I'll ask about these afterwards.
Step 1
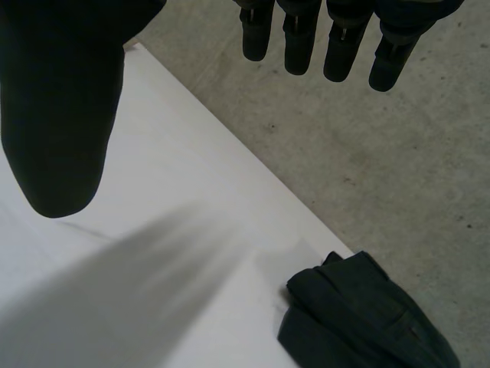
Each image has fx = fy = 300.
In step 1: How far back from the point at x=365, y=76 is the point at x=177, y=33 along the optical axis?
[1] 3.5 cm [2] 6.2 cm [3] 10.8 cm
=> 3
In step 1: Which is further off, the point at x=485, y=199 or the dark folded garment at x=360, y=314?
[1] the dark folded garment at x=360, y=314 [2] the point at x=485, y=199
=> 2
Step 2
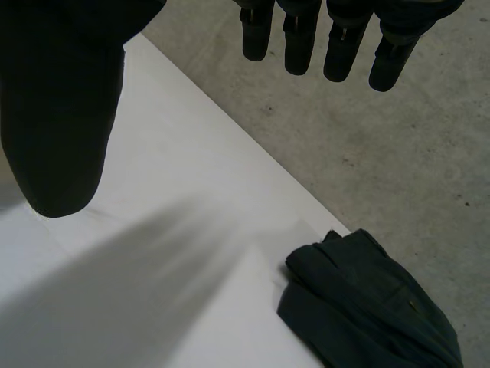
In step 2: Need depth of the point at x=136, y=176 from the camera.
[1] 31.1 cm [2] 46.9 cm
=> 1
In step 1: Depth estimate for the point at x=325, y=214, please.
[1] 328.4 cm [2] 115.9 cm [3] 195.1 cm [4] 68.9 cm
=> 4
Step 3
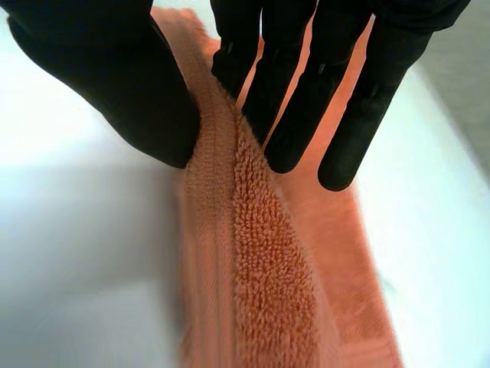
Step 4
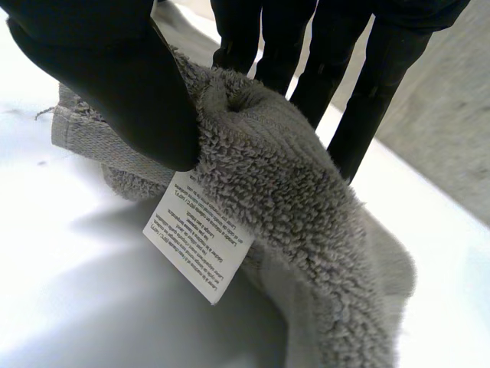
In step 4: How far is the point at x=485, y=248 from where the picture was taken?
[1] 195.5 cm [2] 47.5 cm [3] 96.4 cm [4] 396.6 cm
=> 2
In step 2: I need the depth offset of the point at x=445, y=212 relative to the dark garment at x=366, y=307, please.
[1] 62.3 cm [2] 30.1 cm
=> 2
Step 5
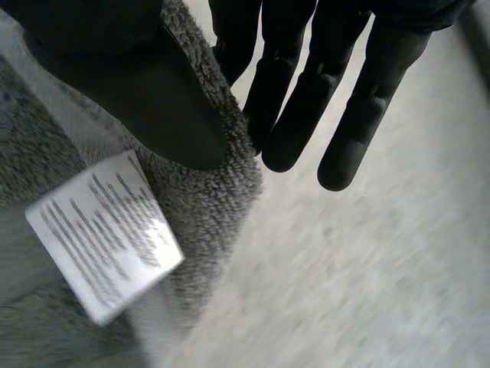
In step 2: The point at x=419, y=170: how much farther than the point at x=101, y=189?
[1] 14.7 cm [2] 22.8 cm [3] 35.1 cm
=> 3
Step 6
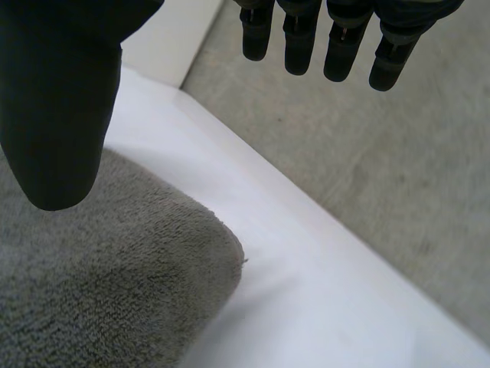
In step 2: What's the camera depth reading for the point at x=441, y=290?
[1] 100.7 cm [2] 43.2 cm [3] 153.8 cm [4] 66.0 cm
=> 4
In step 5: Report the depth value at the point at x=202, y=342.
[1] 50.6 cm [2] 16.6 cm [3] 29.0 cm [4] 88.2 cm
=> 1
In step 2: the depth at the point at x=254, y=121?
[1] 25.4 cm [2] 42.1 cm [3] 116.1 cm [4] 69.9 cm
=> 4
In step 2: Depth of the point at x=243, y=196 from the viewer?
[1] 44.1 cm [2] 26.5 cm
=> 1
